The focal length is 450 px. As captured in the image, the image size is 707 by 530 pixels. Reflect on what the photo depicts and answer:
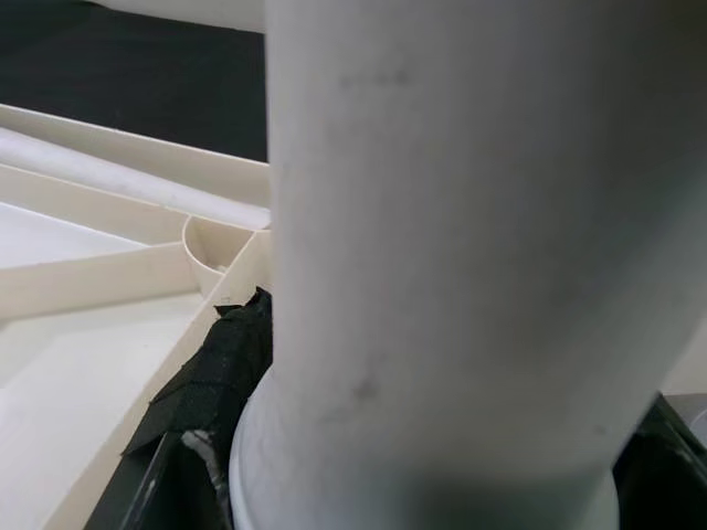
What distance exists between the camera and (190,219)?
0.731 ft

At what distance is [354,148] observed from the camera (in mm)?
49

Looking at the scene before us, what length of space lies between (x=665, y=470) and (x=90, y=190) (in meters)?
0.267

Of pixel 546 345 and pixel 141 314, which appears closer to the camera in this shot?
pixel 546 345

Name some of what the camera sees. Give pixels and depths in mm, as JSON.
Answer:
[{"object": "corner socket", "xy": [215, 248], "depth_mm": 224}, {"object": "leg", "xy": [475, 276], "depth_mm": 49}]

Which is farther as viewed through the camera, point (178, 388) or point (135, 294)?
point (135, 294)

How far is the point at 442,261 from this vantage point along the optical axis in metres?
0.049

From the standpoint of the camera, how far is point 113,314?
0.736ft

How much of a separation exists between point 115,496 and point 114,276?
188 mm

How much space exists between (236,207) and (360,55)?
194mm

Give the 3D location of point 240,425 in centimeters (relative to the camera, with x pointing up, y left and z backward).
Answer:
(-2.3, 1.7, -6.5)

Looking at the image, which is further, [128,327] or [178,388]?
[128,327]

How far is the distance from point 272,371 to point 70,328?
0.201 meters

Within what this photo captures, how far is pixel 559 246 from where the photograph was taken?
0.157 feet

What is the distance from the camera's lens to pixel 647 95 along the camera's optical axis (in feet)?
0.138

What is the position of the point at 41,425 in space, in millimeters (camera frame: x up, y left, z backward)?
(-67, 132, -187)

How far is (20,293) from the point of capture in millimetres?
213

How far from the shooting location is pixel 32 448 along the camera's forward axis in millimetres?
181
